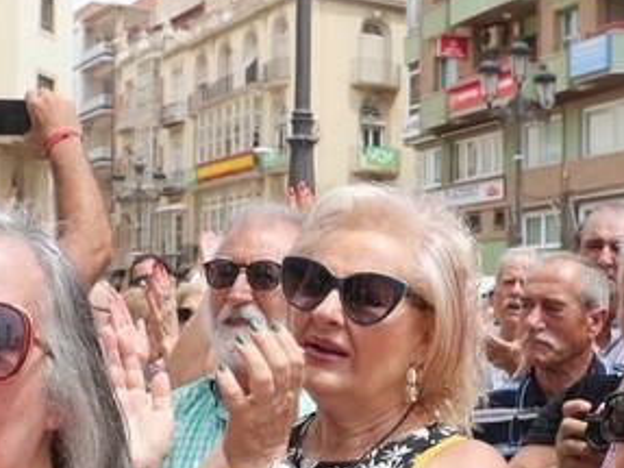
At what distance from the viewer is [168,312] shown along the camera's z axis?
6856 mm

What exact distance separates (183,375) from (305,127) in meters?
6.09

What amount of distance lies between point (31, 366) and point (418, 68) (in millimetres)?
36405

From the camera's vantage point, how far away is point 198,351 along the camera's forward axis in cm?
478

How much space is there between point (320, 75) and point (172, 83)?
15.3 metres

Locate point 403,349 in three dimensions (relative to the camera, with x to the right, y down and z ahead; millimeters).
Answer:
(189, 238, 2764)

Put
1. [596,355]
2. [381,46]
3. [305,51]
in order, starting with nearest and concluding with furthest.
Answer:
[596,355] → [305,51] → [381,46]

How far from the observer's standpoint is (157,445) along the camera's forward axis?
258 centimetres

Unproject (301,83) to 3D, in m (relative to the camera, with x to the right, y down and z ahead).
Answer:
(-0.09, -1.20, 10.84)

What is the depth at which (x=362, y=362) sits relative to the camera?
8.90ft

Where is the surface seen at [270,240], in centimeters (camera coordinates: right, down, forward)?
(-13, 2, 413)

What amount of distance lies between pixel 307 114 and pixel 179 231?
58.4 meters

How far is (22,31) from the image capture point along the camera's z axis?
39.3 meters

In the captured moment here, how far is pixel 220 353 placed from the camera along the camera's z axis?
400 centimetres

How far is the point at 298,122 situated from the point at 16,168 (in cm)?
3073

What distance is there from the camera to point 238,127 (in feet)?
204

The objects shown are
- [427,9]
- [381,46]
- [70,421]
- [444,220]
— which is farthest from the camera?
[381,46]

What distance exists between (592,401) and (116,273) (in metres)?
11.8

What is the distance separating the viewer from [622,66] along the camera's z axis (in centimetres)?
2798

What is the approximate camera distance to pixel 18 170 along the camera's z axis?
131 ft

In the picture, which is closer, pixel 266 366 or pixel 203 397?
pixel 266 366

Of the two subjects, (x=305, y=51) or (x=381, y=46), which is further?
(x=381, y=46)

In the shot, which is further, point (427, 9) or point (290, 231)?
point (427, 9)
